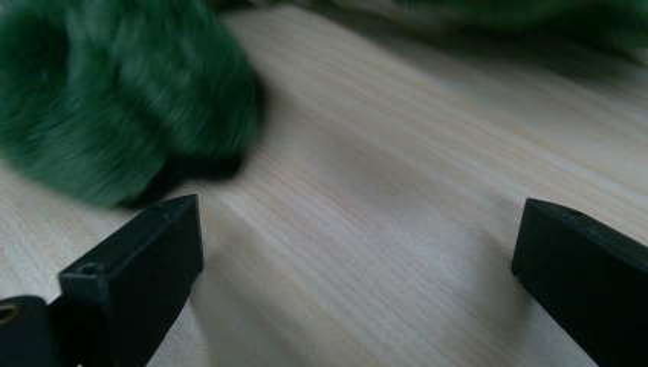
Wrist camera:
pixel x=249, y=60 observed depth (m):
0.139
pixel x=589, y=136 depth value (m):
0.121
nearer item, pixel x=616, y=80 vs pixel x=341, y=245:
pixel x=341, y=245
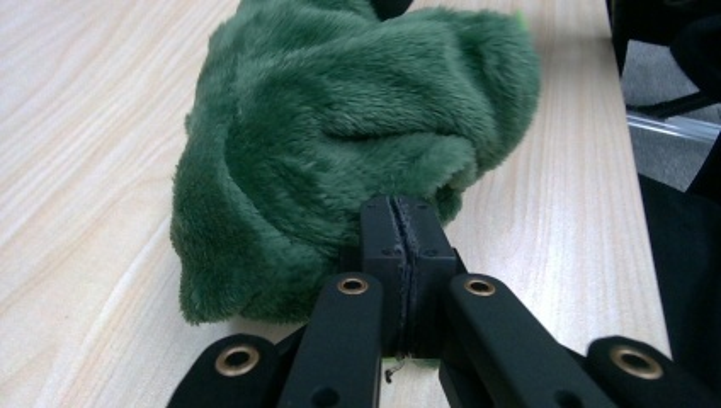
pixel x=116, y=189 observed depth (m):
0.186
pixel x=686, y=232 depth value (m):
0.281
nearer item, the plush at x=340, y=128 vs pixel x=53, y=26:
plush at x=340, y=128
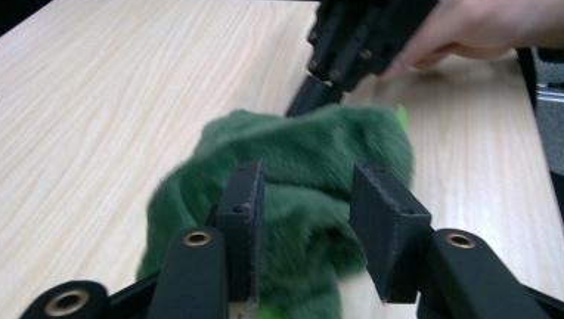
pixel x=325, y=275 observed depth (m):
0.159
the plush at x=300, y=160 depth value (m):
0.154
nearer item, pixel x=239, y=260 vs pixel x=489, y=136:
pixel x=239, y=260
